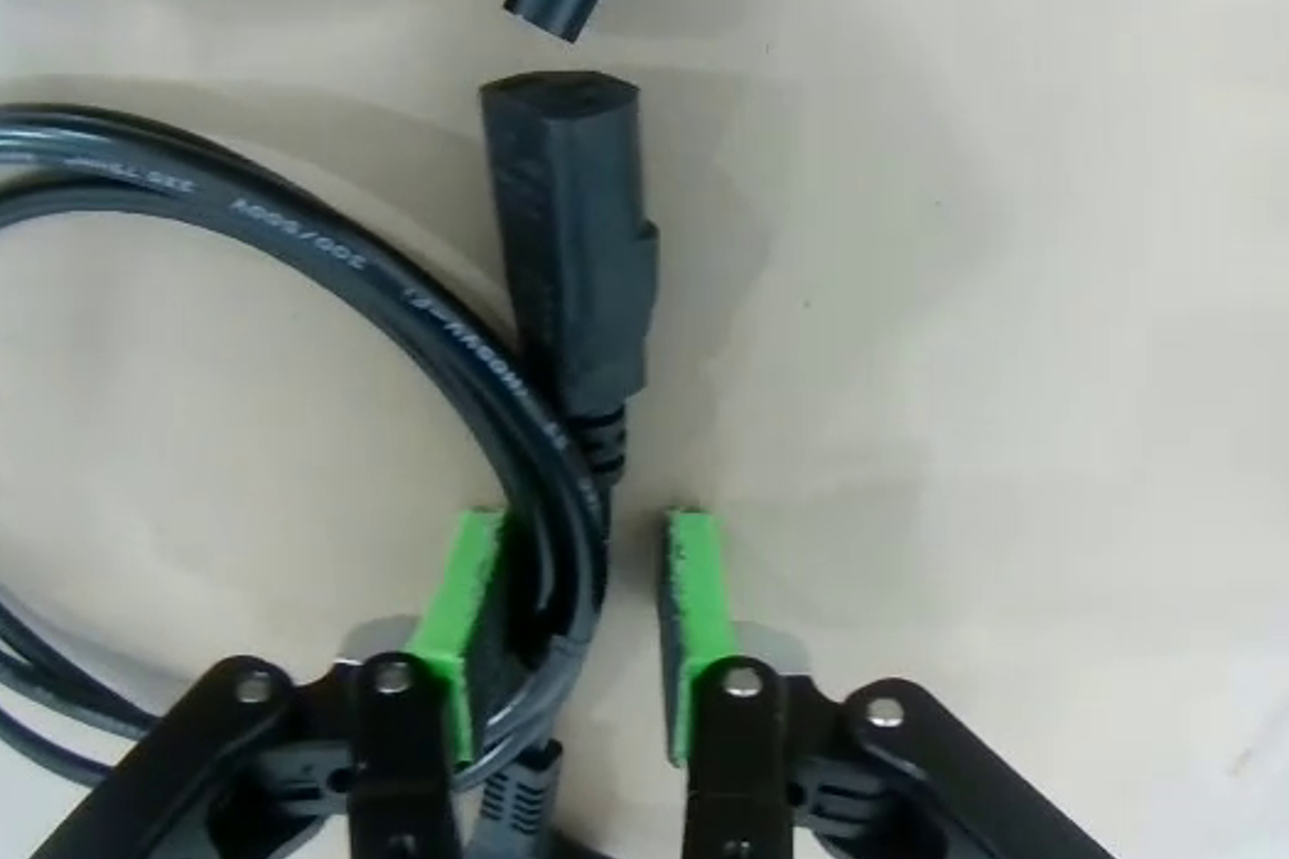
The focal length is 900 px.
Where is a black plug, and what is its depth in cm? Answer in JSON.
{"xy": [561, 246], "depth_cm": 11.1}
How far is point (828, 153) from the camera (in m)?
0.13
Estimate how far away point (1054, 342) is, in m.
0.15
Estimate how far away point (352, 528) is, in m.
0.14
